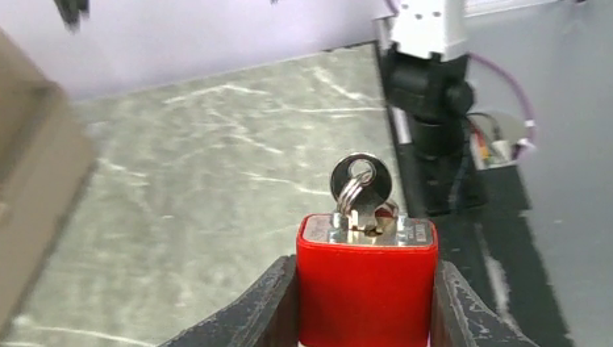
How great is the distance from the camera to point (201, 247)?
2.175ft

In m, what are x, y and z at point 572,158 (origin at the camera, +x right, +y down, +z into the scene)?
(0.301, -0.018, 0.608)

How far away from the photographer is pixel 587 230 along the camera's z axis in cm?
54.2

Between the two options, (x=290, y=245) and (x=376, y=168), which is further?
(x=290, y=245)

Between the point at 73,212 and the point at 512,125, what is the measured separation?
0.551 metres

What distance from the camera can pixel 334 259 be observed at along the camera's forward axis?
0.130 m

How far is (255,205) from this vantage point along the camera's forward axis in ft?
2.250

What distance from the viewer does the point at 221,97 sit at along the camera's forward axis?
840 millimetres

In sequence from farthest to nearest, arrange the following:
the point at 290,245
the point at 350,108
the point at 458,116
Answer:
the point at 350,108
the point at 290,245
the point at 458,116

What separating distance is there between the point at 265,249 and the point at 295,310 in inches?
20.40

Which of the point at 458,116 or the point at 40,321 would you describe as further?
the point at 40,321

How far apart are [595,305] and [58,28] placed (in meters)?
0.794

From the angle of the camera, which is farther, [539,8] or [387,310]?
[539,8]

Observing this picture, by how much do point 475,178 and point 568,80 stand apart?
205mm

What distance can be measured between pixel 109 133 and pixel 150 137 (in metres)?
0.067

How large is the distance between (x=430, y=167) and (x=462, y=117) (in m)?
0.072

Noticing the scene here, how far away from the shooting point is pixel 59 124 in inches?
28.73

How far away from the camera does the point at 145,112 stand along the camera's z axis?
2.818 ft

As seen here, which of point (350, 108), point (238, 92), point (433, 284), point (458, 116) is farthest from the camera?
point (238, 92)

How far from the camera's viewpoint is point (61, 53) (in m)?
0.905

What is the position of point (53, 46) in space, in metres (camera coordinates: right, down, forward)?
(-0.361, -0.182, 0.898)

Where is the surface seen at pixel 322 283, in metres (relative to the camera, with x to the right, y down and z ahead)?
(0.004, 0.026, 0.132)

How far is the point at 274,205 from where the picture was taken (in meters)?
0.678
